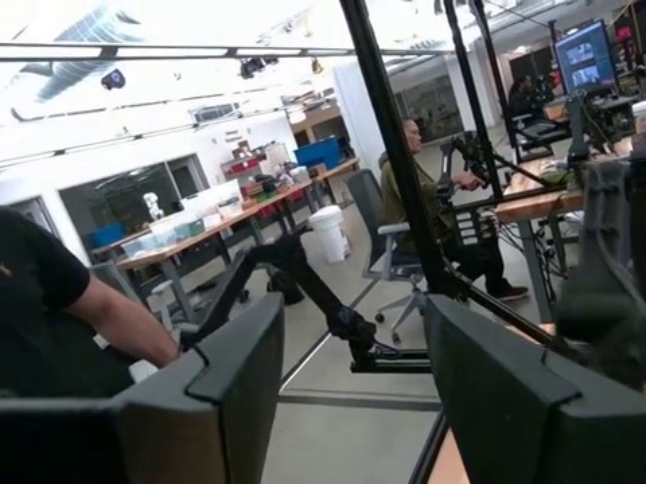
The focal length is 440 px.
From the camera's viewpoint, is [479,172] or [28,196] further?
[28,196]

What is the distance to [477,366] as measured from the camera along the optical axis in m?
0.079

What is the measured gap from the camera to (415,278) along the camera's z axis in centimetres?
278.2

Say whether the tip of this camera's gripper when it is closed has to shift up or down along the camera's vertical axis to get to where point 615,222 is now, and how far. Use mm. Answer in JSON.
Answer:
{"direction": "up", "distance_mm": 39}

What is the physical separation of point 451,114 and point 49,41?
166.82 inches

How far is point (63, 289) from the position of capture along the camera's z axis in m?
0.735

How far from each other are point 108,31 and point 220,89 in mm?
2203

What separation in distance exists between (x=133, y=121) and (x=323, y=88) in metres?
2.488

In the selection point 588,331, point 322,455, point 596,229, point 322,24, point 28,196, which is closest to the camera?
point 588,331

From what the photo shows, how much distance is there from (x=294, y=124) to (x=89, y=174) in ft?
8.587

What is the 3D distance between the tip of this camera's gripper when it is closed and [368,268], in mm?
2951

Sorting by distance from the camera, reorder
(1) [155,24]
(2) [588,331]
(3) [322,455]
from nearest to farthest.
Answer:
(2) [588,331] < (3) [322,455] < (1) [155,24]

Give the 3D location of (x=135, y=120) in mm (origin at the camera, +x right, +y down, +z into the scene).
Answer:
(-2241, -1453, 5152)

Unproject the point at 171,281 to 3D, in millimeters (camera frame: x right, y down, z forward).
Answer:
(-1183, 310, 3389)

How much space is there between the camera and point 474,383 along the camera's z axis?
0.263ft

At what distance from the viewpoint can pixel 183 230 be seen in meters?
3.717

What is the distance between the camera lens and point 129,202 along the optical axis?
5.051 meters

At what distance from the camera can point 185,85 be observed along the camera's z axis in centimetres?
539.4

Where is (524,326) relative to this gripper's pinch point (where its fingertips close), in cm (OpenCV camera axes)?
(37.0, 14.1, 71.5)

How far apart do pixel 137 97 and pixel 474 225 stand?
4398 mm

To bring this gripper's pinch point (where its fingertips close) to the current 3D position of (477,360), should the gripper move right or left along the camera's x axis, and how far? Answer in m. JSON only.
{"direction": "right", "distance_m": 0.018}

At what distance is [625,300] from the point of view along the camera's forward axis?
0.412 meters

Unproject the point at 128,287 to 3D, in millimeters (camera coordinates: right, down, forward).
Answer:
(-1630, 377, 3624)

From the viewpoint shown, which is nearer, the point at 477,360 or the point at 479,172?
the point at 477,360

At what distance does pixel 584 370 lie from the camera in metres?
0.068

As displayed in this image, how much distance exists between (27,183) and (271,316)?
532.2 cm

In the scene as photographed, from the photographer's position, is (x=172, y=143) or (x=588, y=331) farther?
(x=172, y=143)
